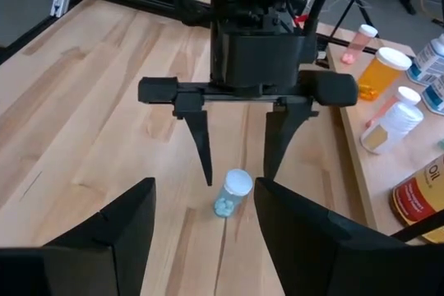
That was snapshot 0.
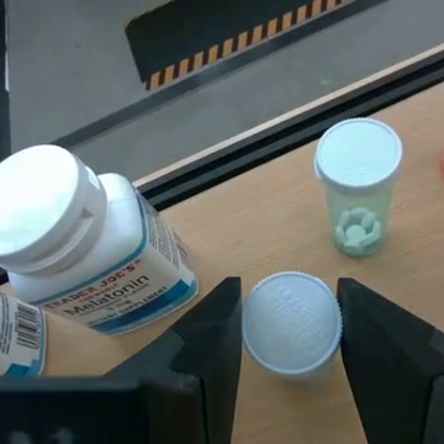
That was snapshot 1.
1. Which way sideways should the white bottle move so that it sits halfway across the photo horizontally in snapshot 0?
left
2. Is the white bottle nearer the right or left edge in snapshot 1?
left
